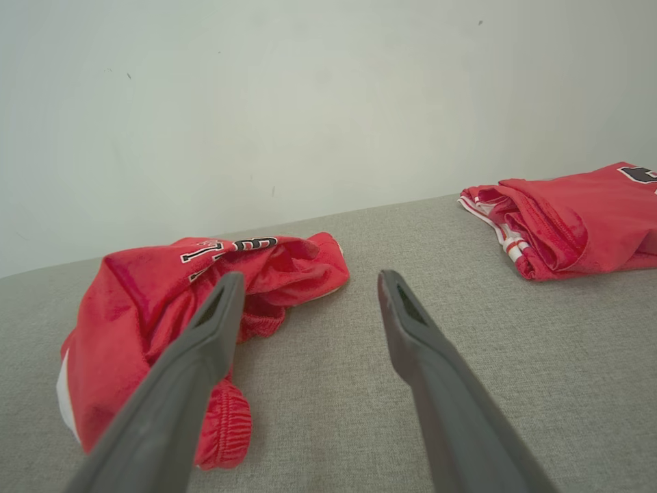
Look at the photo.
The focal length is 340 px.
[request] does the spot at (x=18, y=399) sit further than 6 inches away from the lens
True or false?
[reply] True.
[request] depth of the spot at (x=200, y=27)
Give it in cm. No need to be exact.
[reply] 54
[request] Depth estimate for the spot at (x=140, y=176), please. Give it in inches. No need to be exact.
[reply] 25
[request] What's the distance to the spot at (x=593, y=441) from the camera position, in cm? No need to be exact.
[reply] 16
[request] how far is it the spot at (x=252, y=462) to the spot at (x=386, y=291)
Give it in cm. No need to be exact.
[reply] 15
